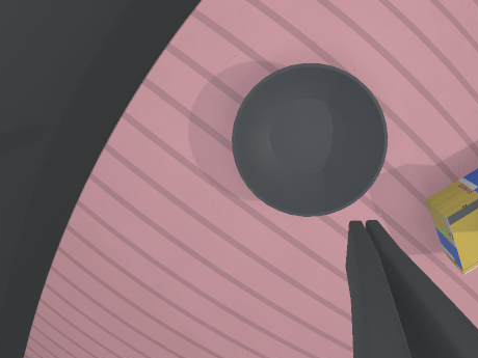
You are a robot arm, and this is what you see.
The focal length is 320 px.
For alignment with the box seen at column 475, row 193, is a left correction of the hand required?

no

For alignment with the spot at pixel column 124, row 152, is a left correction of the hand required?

yes

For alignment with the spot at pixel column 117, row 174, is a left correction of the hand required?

yes

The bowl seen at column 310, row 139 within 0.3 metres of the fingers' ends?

yes

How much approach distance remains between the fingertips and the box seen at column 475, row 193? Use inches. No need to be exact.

about 6 inches

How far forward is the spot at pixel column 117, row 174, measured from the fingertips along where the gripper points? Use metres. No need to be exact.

about 0.19 metres

